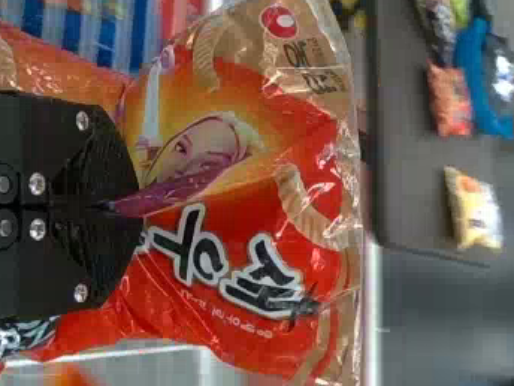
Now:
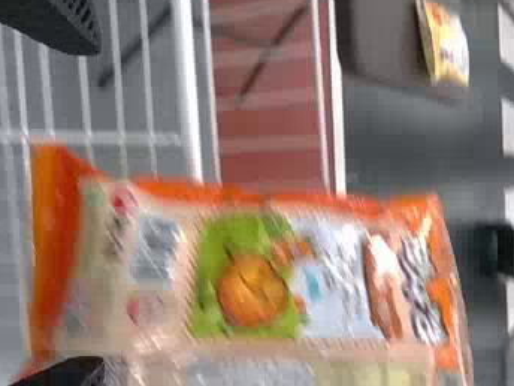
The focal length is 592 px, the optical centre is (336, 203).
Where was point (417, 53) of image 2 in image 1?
[446, 222]
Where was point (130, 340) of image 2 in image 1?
out of view
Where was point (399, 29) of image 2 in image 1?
[429, 199]
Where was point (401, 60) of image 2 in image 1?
[430, 228]
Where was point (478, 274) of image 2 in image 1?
out of view
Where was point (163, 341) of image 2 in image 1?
out of view
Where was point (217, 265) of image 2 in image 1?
out of view
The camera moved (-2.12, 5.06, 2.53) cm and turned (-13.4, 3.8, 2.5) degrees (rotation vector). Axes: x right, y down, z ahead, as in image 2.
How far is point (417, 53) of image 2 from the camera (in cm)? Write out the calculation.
In image 1: (446, 222)
Lens distortion: small
Corrected for the turn = (446, 222) rotated by (13.4, -3.8, -2.5) degrees = (405, 78)
Shift in y = 78 − 53 = 25 px
Pixels from centre = 78 − 203 = -125 px
Depth = (focal length × move down − pixels from centre × move ahead) ÷ shift = (592 × 5.06 − (-125) × 2.53) ÷ 25 = (2995.52 − (-316.25)) ÷ 25 = 3311.77 ÷ 25 = 132.5 cm
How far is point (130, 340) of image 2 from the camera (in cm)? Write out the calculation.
In image 1: out of view, so can't triangulate
Depth ≈ 24.2 cm
